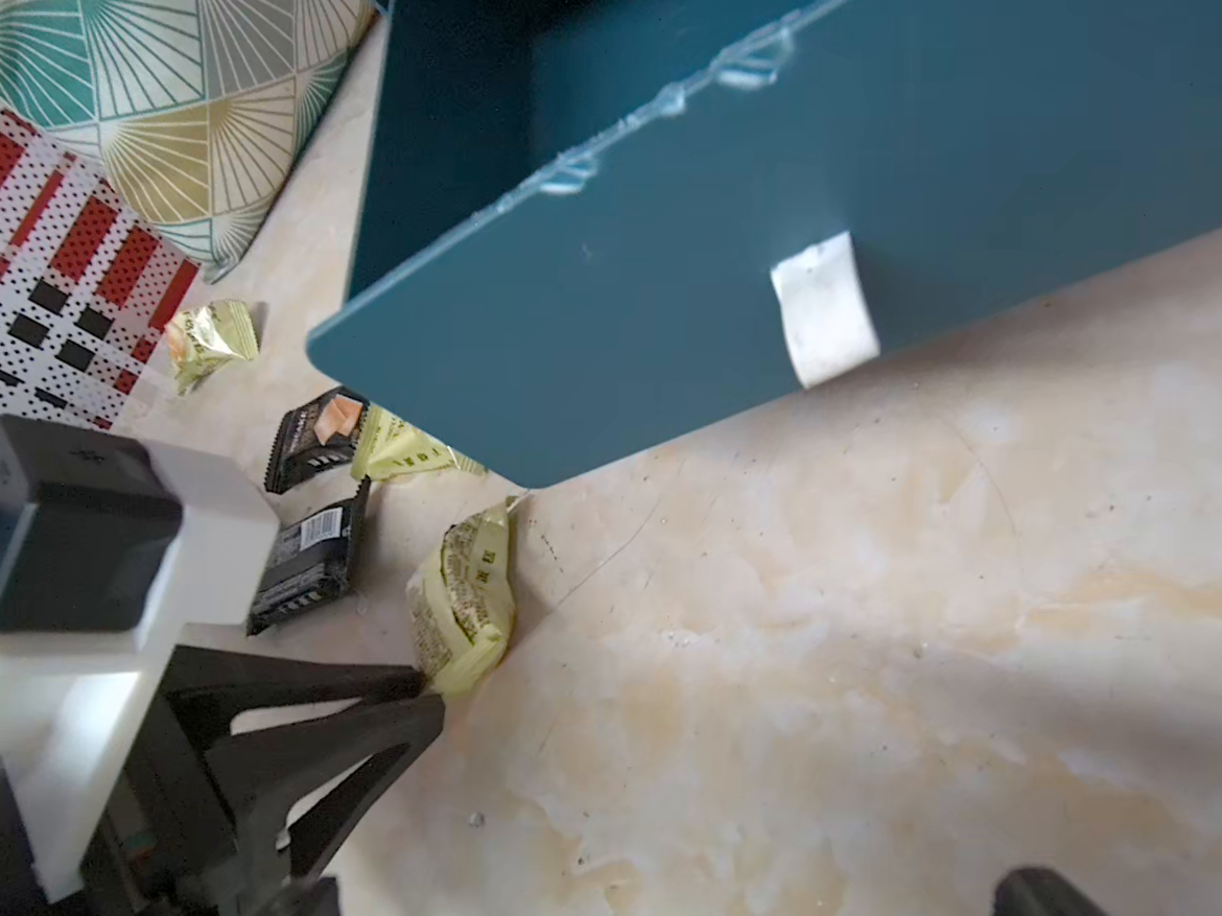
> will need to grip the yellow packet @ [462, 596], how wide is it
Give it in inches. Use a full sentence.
The yellow packet @ [462, 596] is roughly 1.7 inches across.
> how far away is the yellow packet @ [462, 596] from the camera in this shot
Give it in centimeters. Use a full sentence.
The yellow packet @ [462, 596] appears at a camera distance of 26.9 centimeters.
